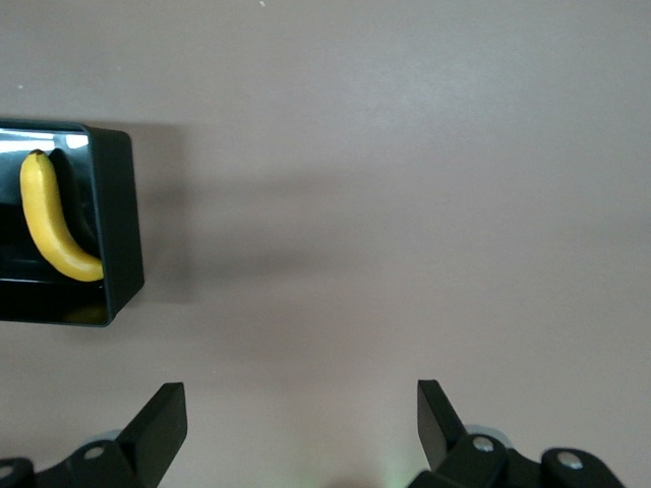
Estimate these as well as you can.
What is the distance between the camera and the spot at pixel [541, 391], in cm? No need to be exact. 59 centimetres
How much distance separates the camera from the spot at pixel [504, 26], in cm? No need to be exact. 45 centimetres
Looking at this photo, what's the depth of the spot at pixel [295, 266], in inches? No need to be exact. 22 inches
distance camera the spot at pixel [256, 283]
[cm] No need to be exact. 56 centimetres
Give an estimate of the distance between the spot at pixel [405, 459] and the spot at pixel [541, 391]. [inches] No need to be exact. 9 inches
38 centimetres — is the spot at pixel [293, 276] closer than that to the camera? no
